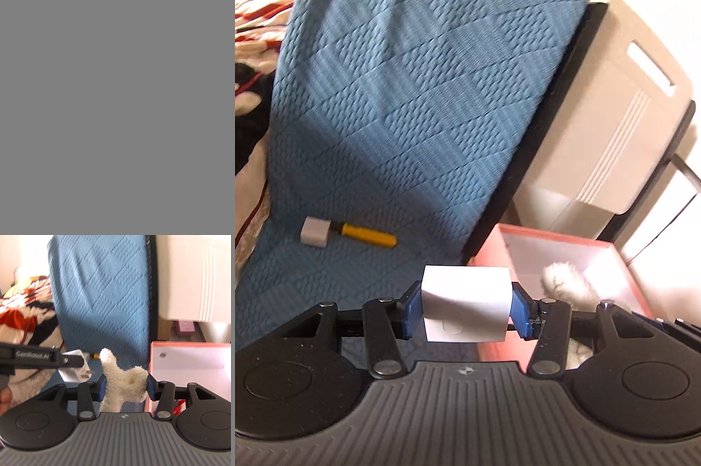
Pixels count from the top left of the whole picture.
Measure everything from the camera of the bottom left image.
Operator: Depth of the cream plush toy at 123,382 from the viewer? [inches] A rough figure will do. Answer in a sentence.
Robot: The cream plush toy at 123,382 has a depth from the camera of 5 inches.
Operator: Report the depth value at point 40,278. [inches] A rough figure will do. Answer in a sentence.
Robot: Looking through the camera, point 40,278 is about 47 inches away.
Operator: What distance separates point 179,242 from the camera? [inches] A rough figure will do. Answer in a sentence.
Robot: Point 179,242 lies at roughly 9 inches from the camera.
